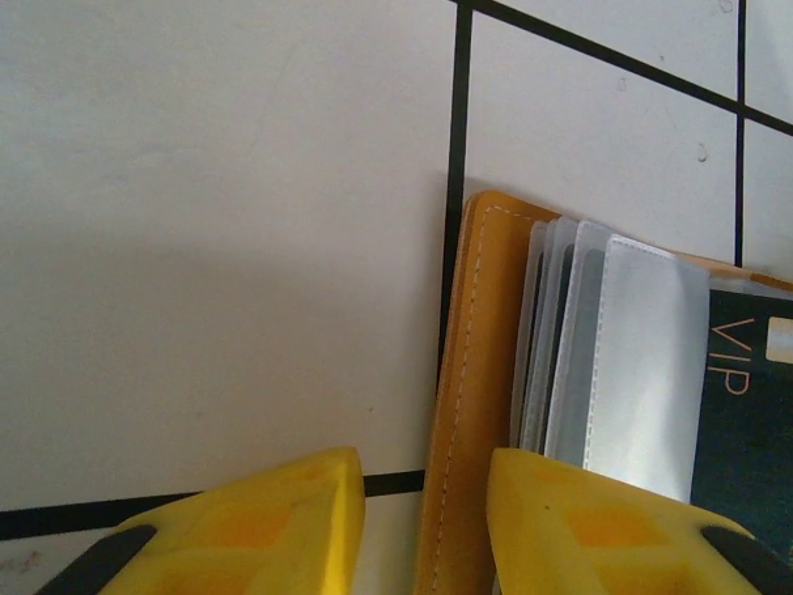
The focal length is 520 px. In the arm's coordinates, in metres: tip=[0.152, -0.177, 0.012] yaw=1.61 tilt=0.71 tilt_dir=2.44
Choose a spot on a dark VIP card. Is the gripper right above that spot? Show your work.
Dark VIP card: at (772, 349)
Spot straight below the gripper: (406, 462)
Offset right in the image ≈ 0.090 m
Offset up in the image ≈ 0.018 m
Image right, in the arm's axes = (cos(yaw), sin(yaw)) = (cos(1.61), sin(1.61)) = (-0.039, 0.999)
Image up, in the arm's axes = (-sin(yaw), cos(yaw)) = (-0.999, -0.039)
Move = offset right · image right + offset up · image up = 0.090 · (-0.039, 0.999) + 0.018 · (-0.999, -0.039) = (-0.021, 0.089) m
New position = tip + move = (0.152, -0.177) + (-0.021, 0.089) = (0.131, -0.088) m
Length of the move = √((-0.021)² + 0.089²) = 0.091 m
Lined up (within 0.02 m)? 0.091 ≥ 0.02, so no
